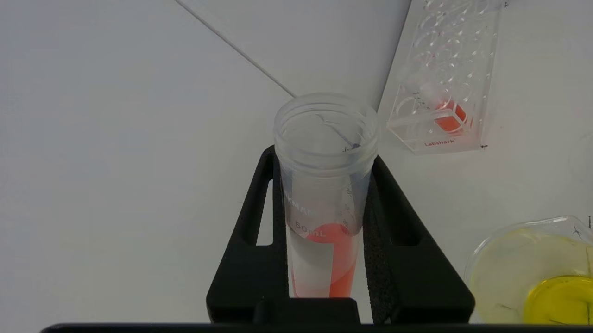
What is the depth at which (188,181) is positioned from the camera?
324 mm

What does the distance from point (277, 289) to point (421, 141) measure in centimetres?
35.4

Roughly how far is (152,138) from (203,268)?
5.87 inches

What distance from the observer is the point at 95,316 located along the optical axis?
0.873ft

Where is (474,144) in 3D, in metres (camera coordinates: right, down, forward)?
(0.211, -0.024, 0.346)

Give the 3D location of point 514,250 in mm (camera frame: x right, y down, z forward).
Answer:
(208, 82, 279)

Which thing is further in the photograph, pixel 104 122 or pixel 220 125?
pixel 220 125

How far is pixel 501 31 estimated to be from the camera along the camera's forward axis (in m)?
0.40

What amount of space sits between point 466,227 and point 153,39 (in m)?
0.39

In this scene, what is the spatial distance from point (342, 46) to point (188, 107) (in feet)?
0.91

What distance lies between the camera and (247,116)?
0.37m

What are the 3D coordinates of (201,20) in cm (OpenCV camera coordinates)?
(-10.6, -16.7, 34.3)

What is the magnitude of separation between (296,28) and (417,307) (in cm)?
42.7

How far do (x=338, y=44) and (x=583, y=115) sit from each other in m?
0.32

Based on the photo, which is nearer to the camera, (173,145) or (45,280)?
(45,280)

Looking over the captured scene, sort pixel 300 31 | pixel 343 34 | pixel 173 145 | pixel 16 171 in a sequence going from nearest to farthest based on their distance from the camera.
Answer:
pixel 16 171 → pixel 173 145 → pixel 300 31 → pixel 343 34

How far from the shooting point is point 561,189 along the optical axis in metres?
0.28

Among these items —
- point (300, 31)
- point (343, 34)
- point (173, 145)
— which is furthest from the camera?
point (343, 34)

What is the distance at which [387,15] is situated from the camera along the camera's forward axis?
560 millimetres

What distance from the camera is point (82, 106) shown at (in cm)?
27.2

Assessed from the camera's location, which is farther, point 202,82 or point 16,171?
point 202,82

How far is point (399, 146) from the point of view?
436mm

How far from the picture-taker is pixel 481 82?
37.0cm
